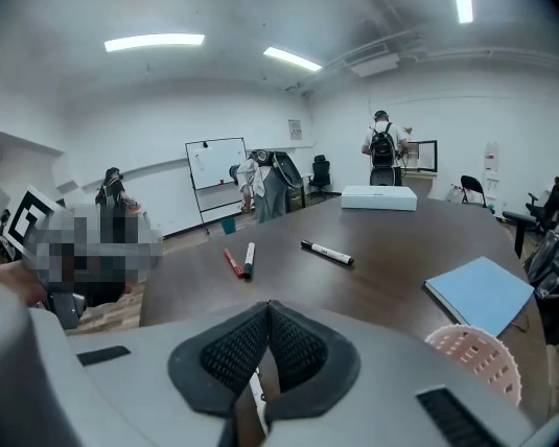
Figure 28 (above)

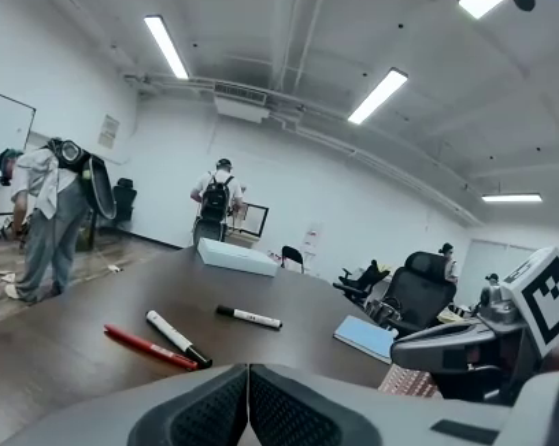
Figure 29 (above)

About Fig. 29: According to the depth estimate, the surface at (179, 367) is twenty centimetres from the camera.
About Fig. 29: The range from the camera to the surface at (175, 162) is three hundred eighty-nine centimetres.
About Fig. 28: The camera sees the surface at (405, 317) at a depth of seventeen centimetres.
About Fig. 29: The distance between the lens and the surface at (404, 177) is four hundred four centimetres.
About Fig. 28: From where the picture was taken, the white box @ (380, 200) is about sixty-one centimetres away.
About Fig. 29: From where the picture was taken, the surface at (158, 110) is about three hundred eighty-eight centimetres away.
